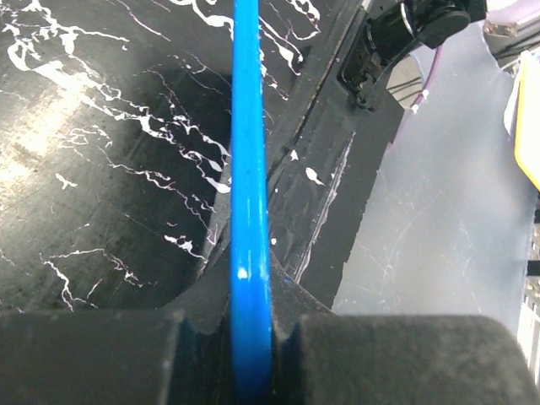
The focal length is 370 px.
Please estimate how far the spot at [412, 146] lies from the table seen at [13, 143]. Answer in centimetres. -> Around 46.2cm.
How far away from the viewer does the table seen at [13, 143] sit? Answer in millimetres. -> Close to 251mm.
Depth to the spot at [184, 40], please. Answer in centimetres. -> 34.0cm, roughly.
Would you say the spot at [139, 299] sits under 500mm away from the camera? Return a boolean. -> True
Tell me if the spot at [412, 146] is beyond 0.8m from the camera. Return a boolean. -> False
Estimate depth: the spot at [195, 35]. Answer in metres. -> Close to 0.348m.
